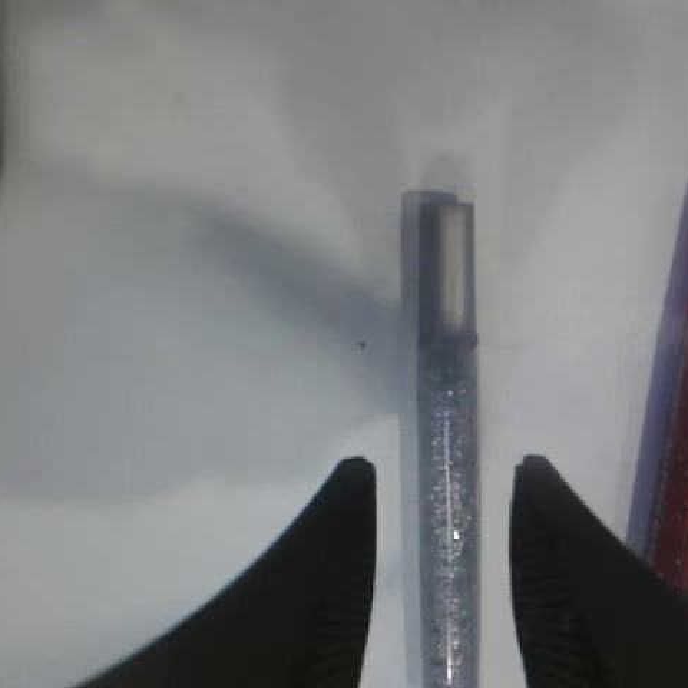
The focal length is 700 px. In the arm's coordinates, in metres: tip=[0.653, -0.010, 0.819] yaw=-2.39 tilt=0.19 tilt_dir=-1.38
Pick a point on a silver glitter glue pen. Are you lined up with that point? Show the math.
Silver glitter glue pen: at (446, 472)
Spot straight below the gripper: (423, 421)
Offset right in the picture ≈ 0.005 m
Offset up in the picture ≈ -0.013 m
Picture right, in the arm's axes = (cos(yaw), sin(yaw)) = (cos(-2.39), sin(-2.39)) = (-0.731, -0.683)
Picture up, in the arm's axes = (-sin(yaw), cos(yaw)) = (0.683, -0.731)
Move = offset right × picture right + offset up × picture up = 0.005 × (-0.731, -0.683) + (-0.013) × (0.683, -0.731) = (-0.013, 0.006) m
Target = tip + move = (0.653, -0.010) + (-0.013, 0.006) = (0.640, -0.004) m
Distance to move = √((-0.013)² + 0.006²) = 0.014 m
Lined up (within 0.02 m)? 0.014 < 0.02, so yes
